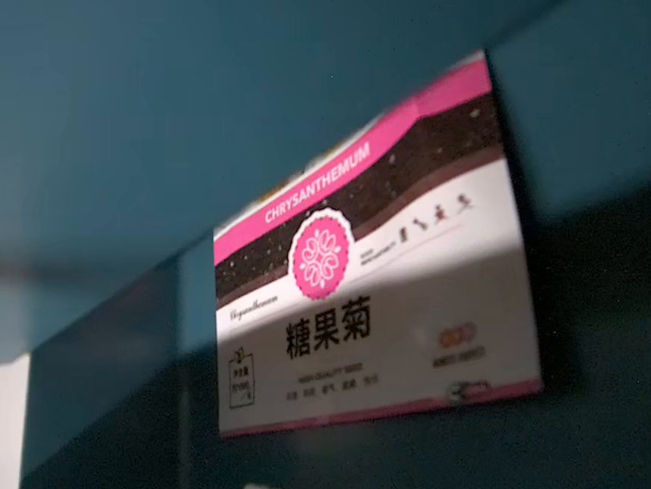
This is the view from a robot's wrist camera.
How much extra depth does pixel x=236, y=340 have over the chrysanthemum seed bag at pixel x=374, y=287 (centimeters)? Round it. 3
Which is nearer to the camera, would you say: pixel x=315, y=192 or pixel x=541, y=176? pixel x=541, y=176
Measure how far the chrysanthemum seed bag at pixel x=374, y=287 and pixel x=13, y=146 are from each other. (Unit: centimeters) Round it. 8
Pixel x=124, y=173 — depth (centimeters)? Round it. 8
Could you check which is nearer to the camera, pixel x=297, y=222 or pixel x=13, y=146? pixel x=13, y=146
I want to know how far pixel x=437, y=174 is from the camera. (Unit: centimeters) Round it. 11
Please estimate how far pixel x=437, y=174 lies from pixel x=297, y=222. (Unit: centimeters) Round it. 4
